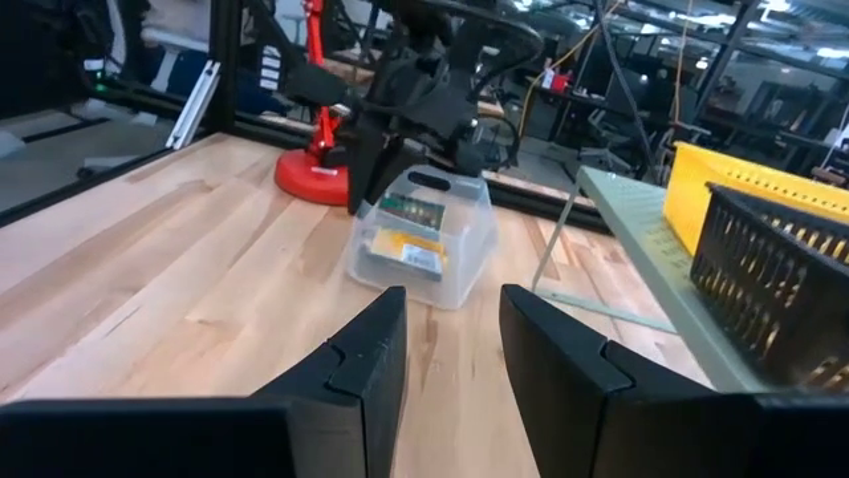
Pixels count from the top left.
**Question:** Sideways move to line up with the basket seen at (771, 271), please. Answer in centimetres.
**Answer:** It comes to 12.8 cm to the right.

**Question:** How far does the arm still need to advance before the fingertips are even with the basket seen at (771, 271)? Answer in centimetres.
**Answer:** 5.9 cm.

